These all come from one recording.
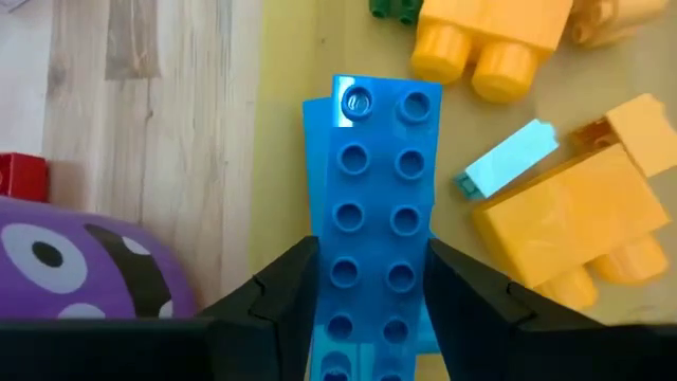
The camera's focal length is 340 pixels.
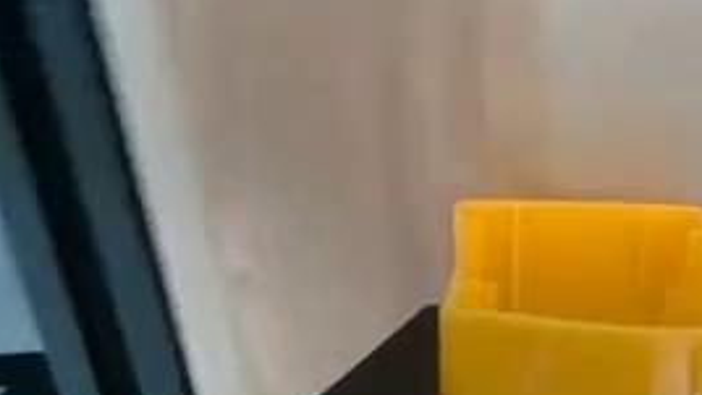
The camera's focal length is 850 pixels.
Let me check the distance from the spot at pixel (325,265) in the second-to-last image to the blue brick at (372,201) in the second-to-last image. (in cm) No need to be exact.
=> 2 cm
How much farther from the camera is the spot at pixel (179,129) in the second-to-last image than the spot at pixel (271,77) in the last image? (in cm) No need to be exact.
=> 10 cm
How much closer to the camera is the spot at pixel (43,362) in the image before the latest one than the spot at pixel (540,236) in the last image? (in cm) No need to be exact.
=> 7 cm
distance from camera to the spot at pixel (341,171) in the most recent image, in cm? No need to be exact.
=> 11 cm
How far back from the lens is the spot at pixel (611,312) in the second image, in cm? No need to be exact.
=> 10 cm
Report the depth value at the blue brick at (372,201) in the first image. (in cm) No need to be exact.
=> 10 cm
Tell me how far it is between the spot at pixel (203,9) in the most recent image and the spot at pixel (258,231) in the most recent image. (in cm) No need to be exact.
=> 3 cm
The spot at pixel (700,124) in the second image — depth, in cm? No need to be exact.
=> 10 cm
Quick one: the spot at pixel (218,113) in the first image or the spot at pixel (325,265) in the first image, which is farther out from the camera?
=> The spot at pixel (218,113) in the first image
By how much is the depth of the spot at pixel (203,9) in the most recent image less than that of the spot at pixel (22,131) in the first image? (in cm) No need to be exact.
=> 12 cm
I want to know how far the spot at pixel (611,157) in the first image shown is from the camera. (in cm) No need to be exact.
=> 14 cm
